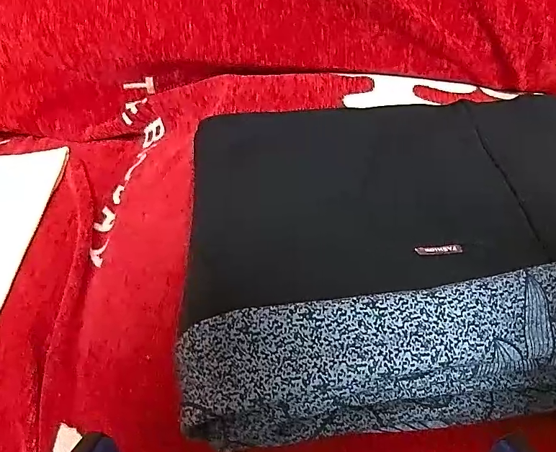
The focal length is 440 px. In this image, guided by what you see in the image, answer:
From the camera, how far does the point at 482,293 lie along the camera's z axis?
0.540 ft

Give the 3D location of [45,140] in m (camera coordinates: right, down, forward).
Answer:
(-0.250, -0.102, 0.430)

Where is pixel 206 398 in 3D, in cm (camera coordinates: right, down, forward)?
(-2.9, 6.6, 16.2)

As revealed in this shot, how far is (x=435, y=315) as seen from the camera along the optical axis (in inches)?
6.29

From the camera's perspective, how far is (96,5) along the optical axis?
1.172ft

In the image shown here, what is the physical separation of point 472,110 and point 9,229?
0.362m

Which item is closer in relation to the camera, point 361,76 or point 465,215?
point 465,215

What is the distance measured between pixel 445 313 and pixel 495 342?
0.024m

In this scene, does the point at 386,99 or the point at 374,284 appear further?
the point at 386,99

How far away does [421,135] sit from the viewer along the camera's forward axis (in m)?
0.253

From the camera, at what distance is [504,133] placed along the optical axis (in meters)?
0.248

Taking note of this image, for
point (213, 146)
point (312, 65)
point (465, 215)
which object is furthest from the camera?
point (312, 65)

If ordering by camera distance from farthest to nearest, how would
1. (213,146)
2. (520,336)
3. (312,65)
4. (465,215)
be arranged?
1. (312,65)
2. (213,146)
3. (465,215)
4. (520,336)

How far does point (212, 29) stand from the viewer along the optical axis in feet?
1.240

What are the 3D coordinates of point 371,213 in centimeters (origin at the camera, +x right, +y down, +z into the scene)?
(4.5, -0.7, 21.3)

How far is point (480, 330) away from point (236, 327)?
0.312 feet

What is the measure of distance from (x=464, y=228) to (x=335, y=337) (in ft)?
0.296

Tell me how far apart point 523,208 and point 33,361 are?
1.005ft

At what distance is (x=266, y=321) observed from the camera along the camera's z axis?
0.545 feet

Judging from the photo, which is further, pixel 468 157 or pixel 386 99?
pixel 386 99

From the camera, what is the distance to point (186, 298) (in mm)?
189

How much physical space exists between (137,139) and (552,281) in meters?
0.399

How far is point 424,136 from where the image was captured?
25.2 centimetres
